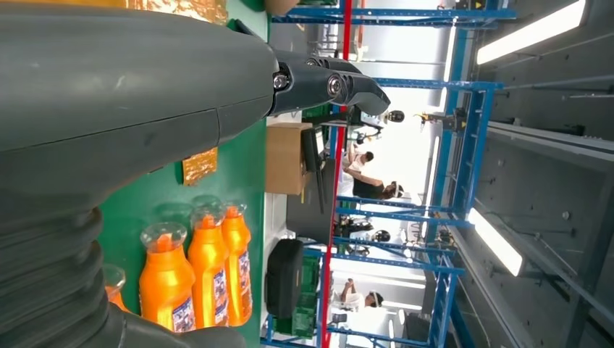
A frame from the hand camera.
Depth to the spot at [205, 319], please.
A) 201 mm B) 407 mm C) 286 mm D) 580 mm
D

